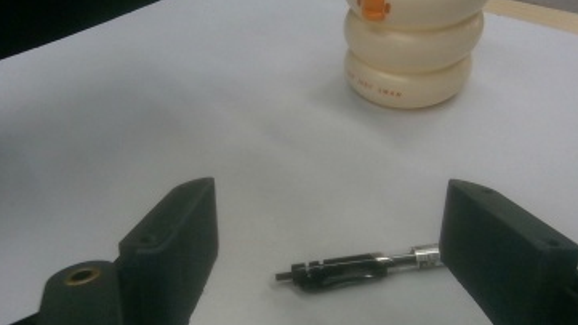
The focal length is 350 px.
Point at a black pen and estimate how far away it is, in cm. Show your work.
Location: (343, 271)
Endpoints: (356, 254), (361, 283)
Apparent size = sqrt((361 - 356)**2 + (283 - 254)**2) = 29 px
Real size ~ 1.5 cm
Distance from the camera = focal length * real size / apparent size = 350 * 1.5 / 29 = 18.1 cm
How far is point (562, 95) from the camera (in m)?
0.275
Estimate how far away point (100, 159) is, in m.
0.277
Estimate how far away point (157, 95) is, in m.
0.331
